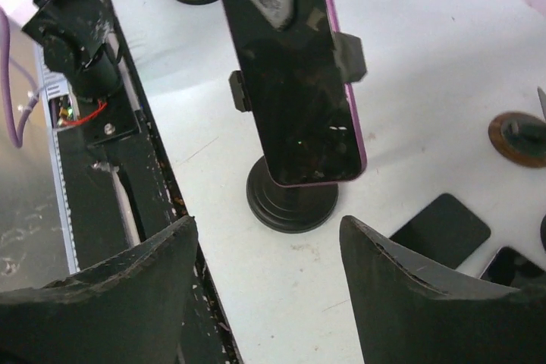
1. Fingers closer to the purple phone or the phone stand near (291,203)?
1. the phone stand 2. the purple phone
2.
